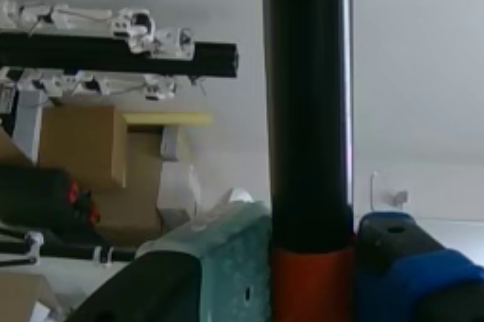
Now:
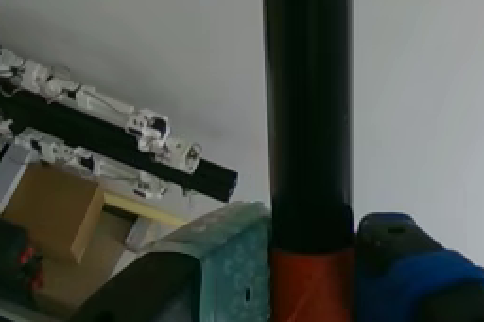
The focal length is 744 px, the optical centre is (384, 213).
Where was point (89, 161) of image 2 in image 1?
[94, 83]
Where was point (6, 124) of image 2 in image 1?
[3, 72]
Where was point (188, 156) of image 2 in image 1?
[181, 42]
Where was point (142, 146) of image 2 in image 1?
[134, 48]
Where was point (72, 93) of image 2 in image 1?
[48, 17]
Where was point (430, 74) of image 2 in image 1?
out of view
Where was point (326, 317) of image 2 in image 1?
moved
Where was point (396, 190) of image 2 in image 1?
[395, 9]
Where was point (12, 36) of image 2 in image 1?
out of view
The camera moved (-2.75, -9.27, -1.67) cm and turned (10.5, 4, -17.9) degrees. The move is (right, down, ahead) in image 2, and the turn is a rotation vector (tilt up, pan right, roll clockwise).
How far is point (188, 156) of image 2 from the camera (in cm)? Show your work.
Same point in image 1: (181, 42)
Lens distortion: small
With the camera's turn undone = (181, 42) rotated by (-10.5, -4, 17.9) degrees = (173, 116)
Parallax in y = 116 − 156 = -40 px
Pixels from centre = 116 − 213 = -97 px
Depth = (focal length × move down − pixels from centre × move ahead) / parallax = (744 × (-9.27) − (-97) × (-1.67)) / (-40) = (-6896.88 − 161.99) / (-40) = -7058.87 / (-40) = 176.5 cm
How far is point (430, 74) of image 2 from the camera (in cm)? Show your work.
Same point in image 1: out of view, so can't triangulate
Estimated depth ≈ 151.3 cm
